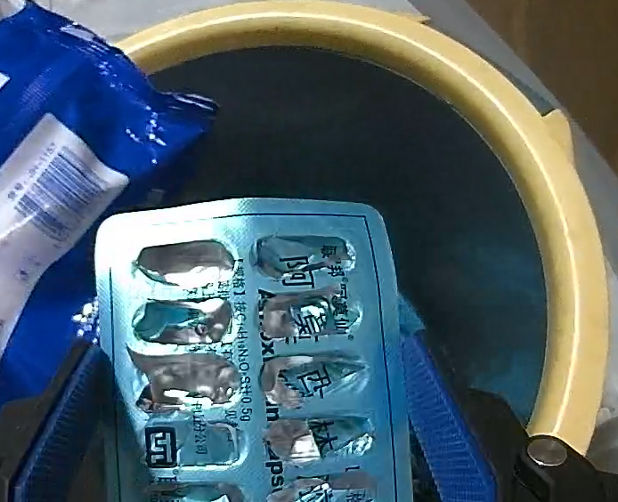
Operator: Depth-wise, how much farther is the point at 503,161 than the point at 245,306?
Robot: 2 inches
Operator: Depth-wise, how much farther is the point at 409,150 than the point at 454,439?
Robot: 6 inches
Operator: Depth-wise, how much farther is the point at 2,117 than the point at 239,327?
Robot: 1 inch
